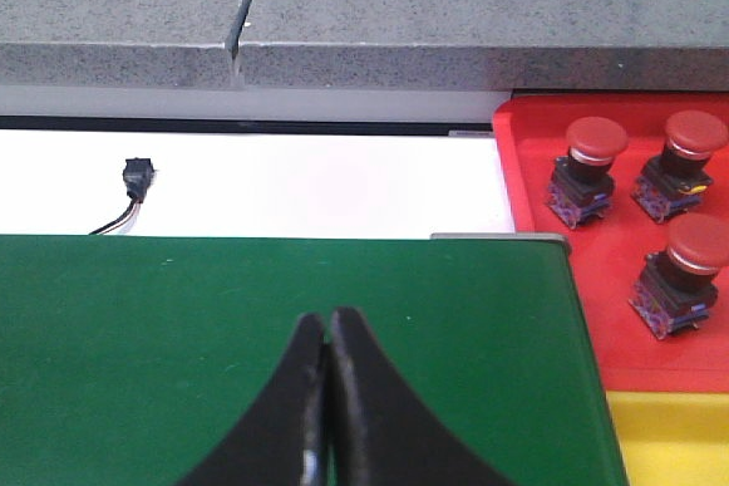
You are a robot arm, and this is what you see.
**Question:** If a text caption were centered exactly between the connector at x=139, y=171 and the red cap at x=697, y=236, on which side of the caption would the red cap at x=697, y=236 be: right or left?
**Answer:** right

**Question:** If a spotlight sweeping sideways lit the red button at x=599, y=137 first and then the connector, which way was it moving, right or left?
**Answer:** left

**Question:** If your eyes travel up the frame, which of the red button at x=599, y=137 or the red cap at x=697, y=236 is the final one they meet?
**Answer:** the red button

**Question:** If this photo were flipped upside down, would the red cap at x=697, y=236 appear below the red button at x=599, y=137?
**Answer:** no

**Question:** If a marble started at the red cap at x=697, y=236 and rolled straight toward the right edge of the photo, would it cross the photo's centre line?
**Answer:** no

